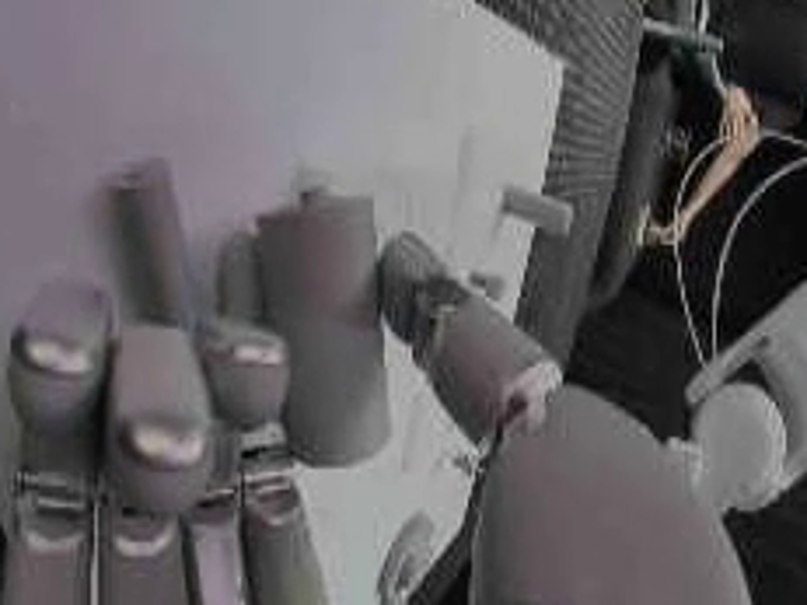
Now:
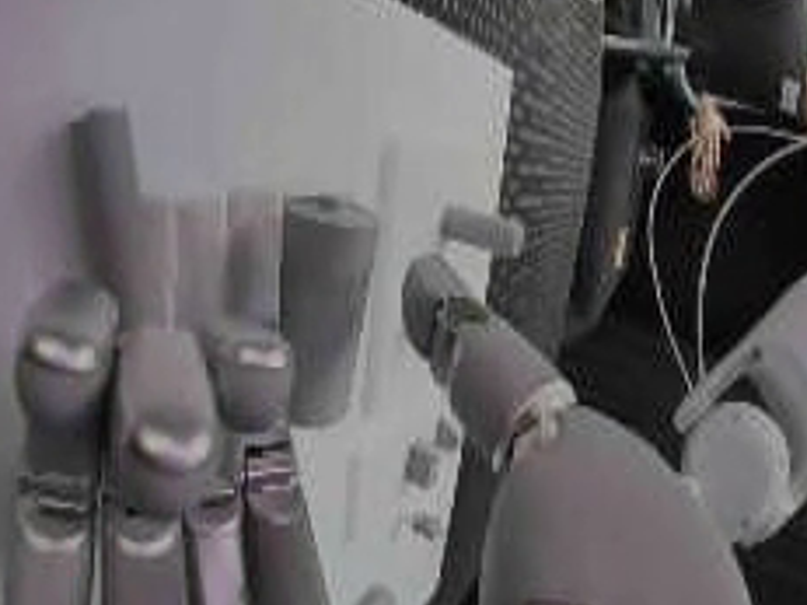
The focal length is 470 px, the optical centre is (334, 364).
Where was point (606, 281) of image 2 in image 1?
[626, 258]
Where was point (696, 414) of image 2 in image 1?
[705, 390]
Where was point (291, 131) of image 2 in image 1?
[385, 111]
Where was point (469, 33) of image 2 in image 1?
[524, 25]
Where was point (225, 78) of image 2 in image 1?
[340, 64]
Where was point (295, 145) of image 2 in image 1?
[387, 123]
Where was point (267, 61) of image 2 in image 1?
[371, 51]
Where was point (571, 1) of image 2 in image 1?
out of view
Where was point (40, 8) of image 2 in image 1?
out of view
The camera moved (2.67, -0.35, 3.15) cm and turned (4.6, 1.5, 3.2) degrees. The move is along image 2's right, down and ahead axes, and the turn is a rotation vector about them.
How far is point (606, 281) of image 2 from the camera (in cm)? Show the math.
Same point in image 1: (626, 258)
Lens distortion: too large to triangulate
Estimated depth ≈ 133.1 cm
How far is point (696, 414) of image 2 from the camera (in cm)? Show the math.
Same point in image 1: (705, 390)
Lens distortion: too large to triangulate
Estimated depth ≈ 31.2 cm
